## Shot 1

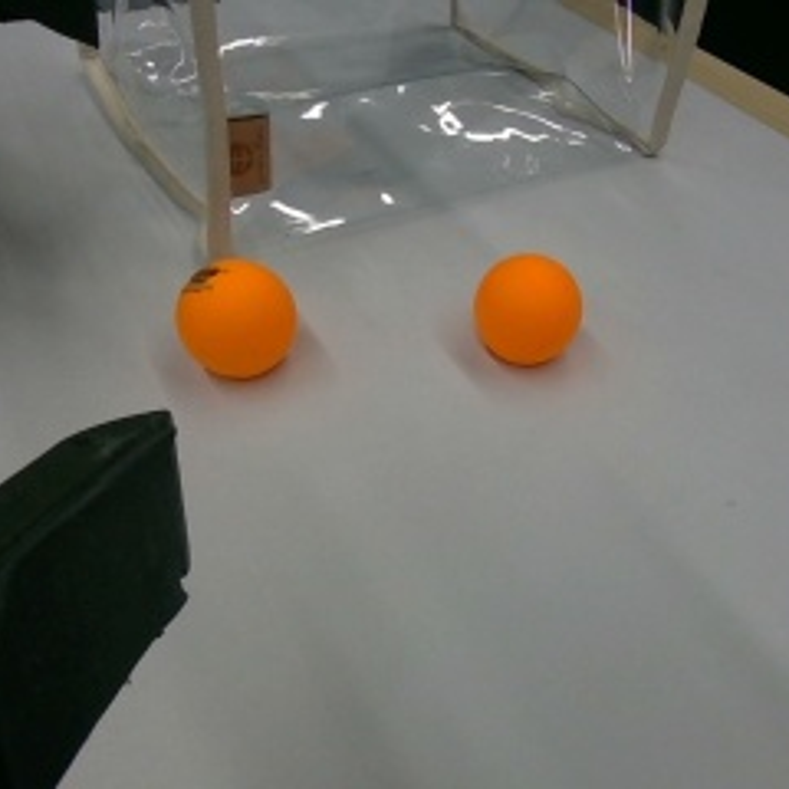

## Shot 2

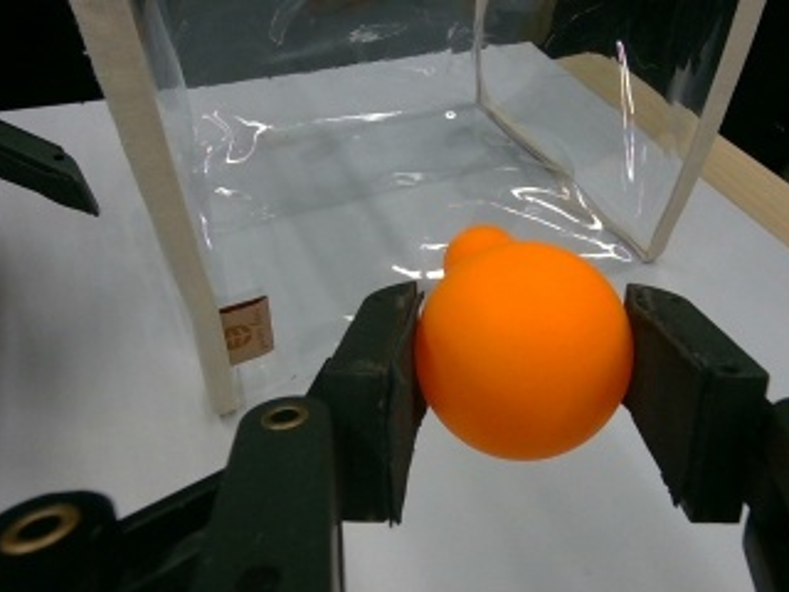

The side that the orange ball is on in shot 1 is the left.
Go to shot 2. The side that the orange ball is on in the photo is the right.
